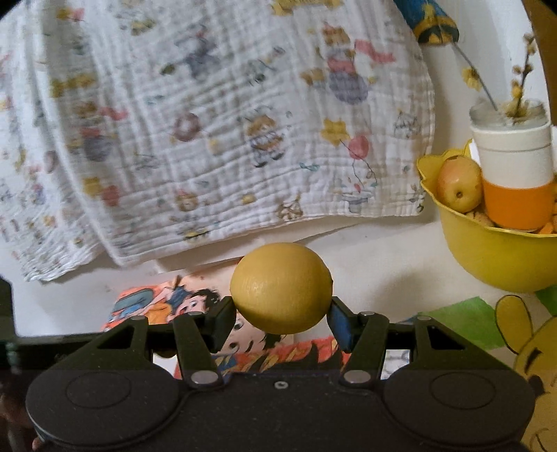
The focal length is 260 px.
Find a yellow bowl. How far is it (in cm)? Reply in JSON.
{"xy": [488, 257], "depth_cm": 16.6}
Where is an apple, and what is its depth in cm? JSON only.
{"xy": [459, 188], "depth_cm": 20.4}
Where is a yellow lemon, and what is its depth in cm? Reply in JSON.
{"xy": [280, 288], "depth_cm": 11.7}
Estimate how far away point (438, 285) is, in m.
0.23
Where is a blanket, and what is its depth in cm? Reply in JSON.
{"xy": [208, 132], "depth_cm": 26.4}
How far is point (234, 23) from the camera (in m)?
0.20
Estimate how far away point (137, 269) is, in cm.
41.9
